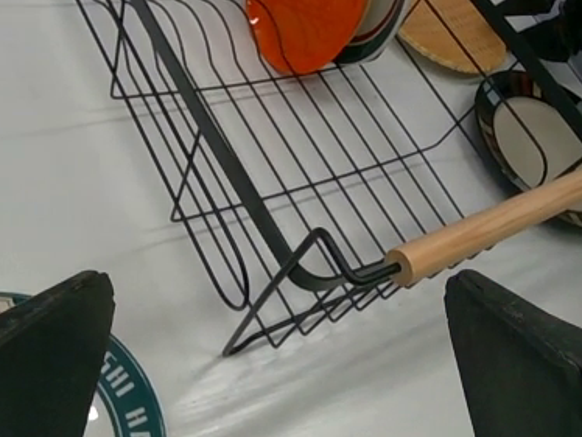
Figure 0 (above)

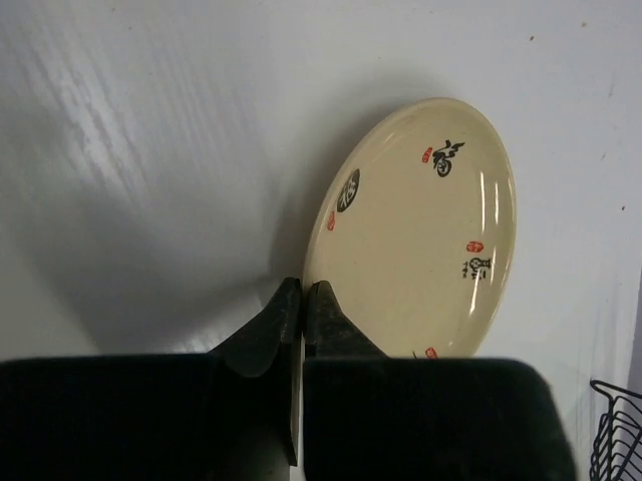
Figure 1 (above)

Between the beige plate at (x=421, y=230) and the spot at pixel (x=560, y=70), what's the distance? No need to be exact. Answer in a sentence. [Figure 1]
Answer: My estimate is 17 centimeters.
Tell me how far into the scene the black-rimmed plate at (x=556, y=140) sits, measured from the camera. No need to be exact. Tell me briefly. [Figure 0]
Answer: Roughly 70 centimeters from the viewpoint.
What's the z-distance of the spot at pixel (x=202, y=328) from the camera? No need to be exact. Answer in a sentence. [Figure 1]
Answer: It's 14 centimeters away.
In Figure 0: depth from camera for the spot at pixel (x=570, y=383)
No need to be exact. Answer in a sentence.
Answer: The spot at pixel (x=570, y=383) sits about 8 centimeters away.
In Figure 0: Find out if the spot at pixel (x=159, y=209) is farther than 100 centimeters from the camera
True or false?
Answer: False
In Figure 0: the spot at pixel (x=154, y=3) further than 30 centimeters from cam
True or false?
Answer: True
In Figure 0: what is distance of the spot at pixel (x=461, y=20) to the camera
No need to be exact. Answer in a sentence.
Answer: That's 75 centimeters.
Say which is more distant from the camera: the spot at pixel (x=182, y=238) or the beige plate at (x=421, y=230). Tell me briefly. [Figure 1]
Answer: The beige plate at (x=421, y=230).
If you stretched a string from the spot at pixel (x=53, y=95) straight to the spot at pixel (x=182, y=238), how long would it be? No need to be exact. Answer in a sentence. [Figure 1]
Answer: It comes to 5 centimeters.
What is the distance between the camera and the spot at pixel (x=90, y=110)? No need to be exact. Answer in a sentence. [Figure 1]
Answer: I'd estimate 11 centimeters.
